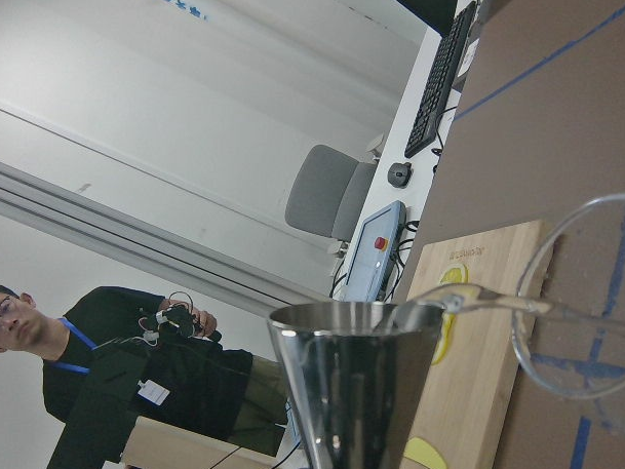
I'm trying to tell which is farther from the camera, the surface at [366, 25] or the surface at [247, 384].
surface at [366, 25]
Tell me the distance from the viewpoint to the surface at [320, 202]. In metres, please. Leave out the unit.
2.31
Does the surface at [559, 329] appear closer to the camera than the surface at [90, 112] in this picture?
yes
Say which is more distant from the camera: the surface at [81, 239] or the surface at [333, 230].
surface at [333, 230]
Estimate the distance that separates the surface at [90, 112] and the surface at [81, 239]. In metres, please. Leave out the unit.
2.16
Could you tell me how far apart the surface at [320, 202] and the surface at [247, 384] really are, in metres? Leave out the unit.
0.97
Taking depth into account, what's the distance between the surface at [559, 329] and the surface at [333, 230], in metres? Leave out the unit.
1.90
